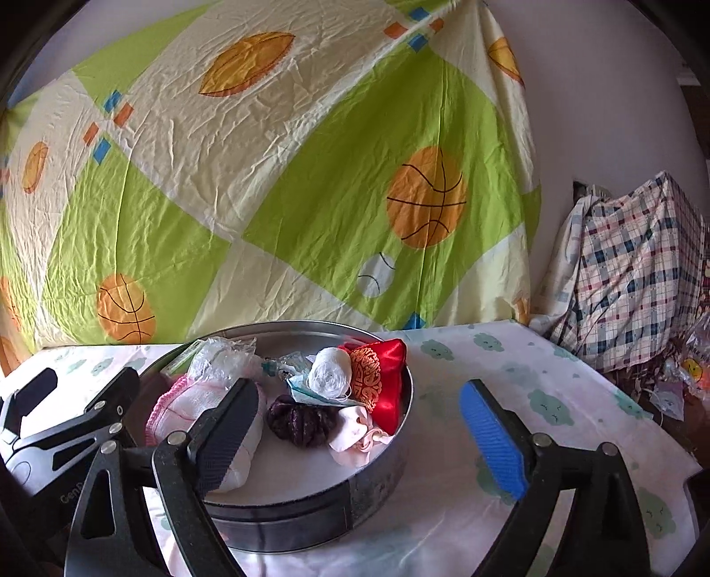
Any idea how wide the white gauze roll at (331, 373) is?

3.2cm

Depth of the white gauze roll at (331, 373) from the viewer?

21.0cm

